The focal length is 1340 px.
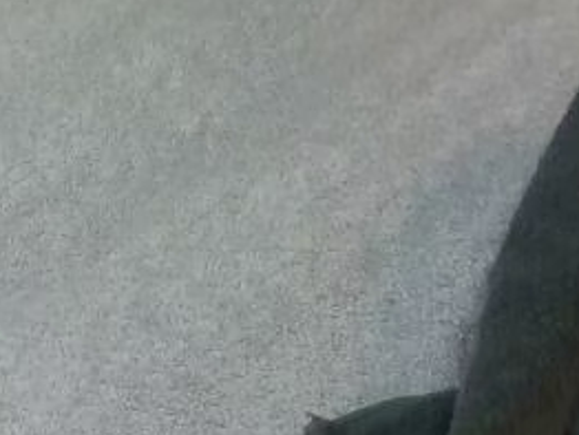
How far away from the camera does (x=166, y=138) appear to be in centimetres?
57.5

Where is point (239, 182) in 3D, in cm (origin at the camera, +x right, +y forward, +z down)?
(-2.0, 55.3, -1.5)

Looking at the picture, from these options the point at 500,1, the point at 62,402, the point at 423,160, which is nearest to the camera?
the point at 62,402

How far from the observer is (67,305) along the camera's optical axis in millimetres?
516

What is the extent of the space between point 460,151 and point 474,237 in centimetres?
4.7

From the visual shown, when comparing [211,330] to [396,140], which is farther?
[396,140]

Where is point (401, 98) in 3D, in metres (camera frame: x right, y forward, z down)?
(0.047, 0.579, -0.050)

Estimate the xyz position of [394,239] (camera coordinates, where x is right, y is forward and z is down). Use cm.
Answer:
(4.1, 52.4, 0.9)

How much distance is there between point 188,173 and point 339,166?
6.2 cm

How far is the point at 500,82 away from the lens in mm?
579

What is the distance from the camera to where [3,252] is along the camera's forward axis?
0.538m

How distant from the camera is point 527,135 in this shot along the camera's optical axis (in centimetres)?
55.6

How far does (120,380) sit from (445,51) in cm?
21.3

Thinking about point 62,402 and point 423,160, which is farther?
point 423,160

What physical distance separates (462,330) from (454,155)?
0.090 meters

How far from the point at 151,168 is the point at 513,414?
0.645 feet

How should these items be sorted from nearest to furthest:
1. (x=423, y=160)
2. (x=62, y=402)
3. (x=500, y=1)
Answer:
1. (x=62, y=402)
2. (x=423, y=160)
3. (x=500, y=1)

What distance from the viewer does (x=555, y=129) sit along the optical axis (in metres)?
0.549

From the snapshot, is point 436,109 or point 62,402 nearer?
point 62,402

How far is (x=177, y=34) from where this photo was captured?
62.3 cm

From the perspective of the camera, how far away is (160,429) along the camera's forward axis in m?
0.473

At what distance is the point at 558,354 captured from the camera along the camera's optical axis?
0.454 metres
